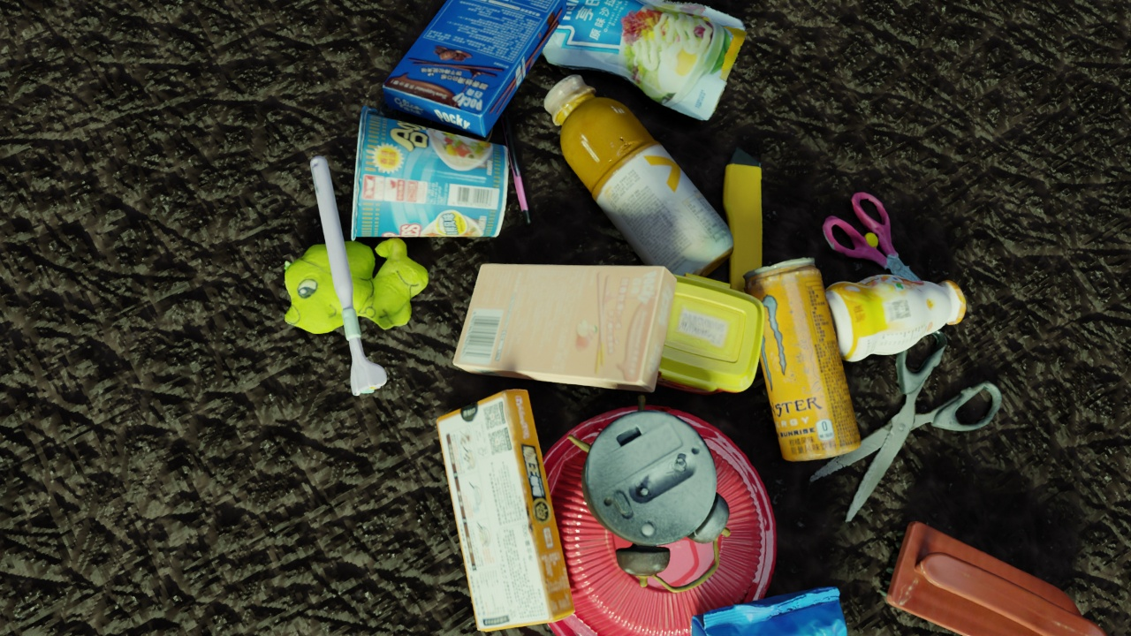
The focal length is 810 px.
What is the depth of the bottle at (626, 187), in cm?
63.7
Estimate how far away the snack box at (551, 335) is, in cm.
57.8
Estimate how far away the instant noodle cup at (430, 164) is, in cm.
60.9
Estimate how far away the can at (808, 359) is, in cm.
60.9
